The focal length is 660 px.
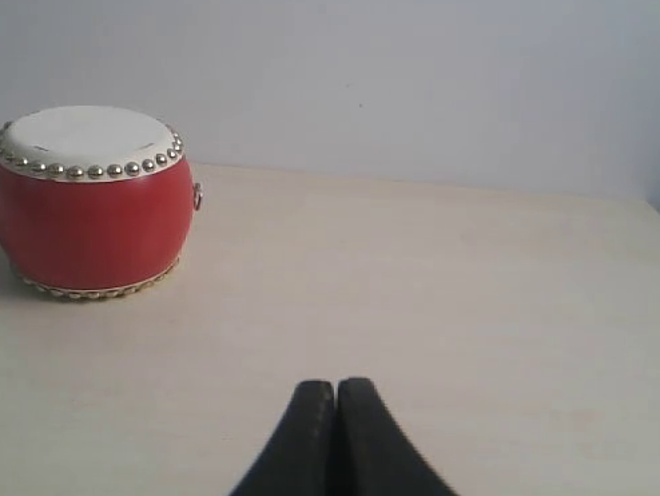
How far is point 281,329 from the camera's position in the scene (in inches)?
17.74

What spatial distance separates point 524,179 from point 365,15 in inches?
9.87

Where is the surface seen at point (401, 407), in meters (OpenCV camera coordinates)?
(0.043, 0.097, 0.401)

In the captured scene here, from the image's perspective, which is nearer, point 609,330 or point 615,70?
point 609,330

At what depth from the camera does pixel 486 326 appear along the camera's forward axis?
0.486m

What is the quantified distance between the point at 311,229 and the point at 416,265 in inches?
3.87

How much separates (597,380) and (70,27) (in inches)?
20.95

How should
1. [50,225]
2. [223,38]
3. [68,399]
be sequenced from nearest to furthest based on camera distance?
[68,399] < [50,225] < [223,38]

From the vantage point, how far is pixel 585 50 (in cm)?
64.4

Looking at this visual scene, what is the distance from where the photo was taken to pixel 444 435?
0.385 meters

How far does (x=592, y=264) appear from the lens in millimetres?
597

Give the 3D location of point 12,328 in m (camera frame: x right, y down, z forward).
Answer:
(-0.198, 0.050, 0.412)

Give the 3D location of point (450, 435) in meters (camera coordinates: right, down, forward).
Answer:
(0.070, 0.109, 0.386)

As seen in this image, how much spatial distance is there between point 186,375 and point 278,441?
0.320 metres

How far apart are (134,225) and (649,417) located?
354 millimetres

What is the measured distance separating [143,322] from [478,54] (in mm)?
411

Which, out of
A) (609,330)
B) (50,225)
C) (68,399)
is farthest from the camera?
(609,330)

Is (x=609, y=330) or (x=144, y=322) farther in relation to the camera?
(x=609, y=330)

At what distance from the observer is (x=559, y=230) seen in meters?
0.648

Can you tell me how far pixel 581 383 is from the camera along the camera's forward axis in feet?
1.463

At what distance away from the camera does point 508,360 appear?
0.456m

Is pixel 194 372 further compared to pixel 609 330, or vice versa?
pixel 609 330

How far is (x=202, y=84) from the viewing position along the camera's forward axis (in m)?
0.639
